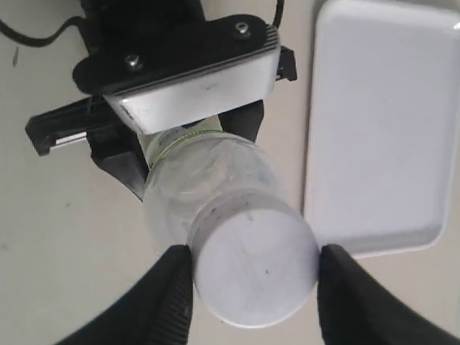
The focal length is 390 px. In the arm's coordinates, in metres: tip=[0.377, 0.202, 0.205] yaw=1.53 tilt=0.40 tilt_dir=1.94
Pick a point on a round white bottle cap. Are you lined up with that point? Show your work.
Round white bottle cap: pixel (254, 268)
Going straight down, the gripper lands at: (152, 154)
Offset right in the image ≈ -0.008 m (measured in the arm's xy plane; from this camera angle, the point appears right of the landing spot)
Offset up in the image ≈ 0.012 m (measured in the arm's xy plane; from this camera angle, the point appears below the landing spot)
Image right, in the arm's axes = (cos(yaw), sin(yaw)) = (cos(1.53), sin(1.53)) = (0.041, 0.999)
Image up, in the arm's axes = (-sin(yaw), cos(yaw)) = (-0.999, 0.041)
Move = offset right × image right + offset up × image up = -0.008 × (0.041, 0.999) + 0.012 × (-0.999, 0.041) = (-0.012, -0.008) m
Target = tip + move = (0.377, 0.202) + (-0.012, -0.008) = (0.365, 0.194) m
Distance to move = √((-0.012)² + (-0.008)²) = 0.014 m
Lined up (within 0.02 m)? 0.014 < 0.02, so yes
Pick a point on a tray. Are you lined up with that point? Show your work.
Tray: pixel (386, 110)
Going straight down, the gripper lands at: (152, 154)
Offset right in the image ≈ 0.246 m
Offset up in the image ≈ 0.036 m
Image right, in the arm's axes = (cos(yaw), sin(yaw)) = (cos(1.53), sin(1.53)) = (0.041, 0.999)
Image up, in the arm's axes = (-sin(yaw), cos(yaw)) = (-0.999, 0.041)
Move = offset right × image right + offset up × image up = 0.246 × (0.041, 0.999) + 0.036 × (-0.999, 0.041) = (-0.026, 0.247) m
Target = tip + move = (0.377, 0.202) + (-0.026, 0.247) = (0.351, 0.449) m
Distance to move = √((-0.026)² + 0.247²) = 0.248 m
Lined up (within 0.02 m)? 0.248 ≥ 0.02, so no
